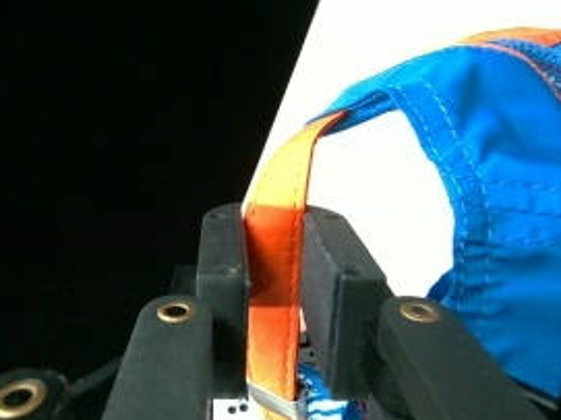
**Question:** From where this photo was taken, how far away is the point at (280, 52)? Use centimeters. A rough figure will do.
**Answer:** 129 cm

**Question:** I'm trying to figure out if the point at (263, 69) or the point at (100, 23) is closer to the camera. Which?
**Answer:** the point at (100, 23)

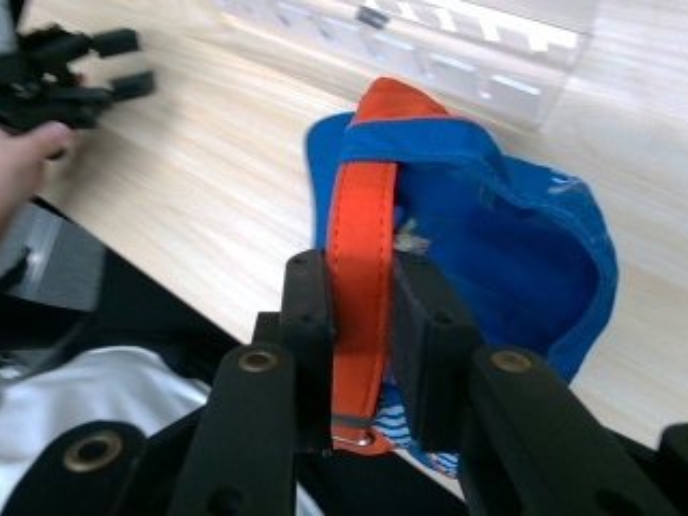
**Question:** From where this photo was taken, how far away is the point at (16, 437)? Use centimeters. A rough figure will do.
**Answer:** 34 cm

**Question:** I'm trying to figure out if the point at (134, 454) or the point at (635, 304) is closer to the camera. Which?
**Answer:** the point at (134, 454)

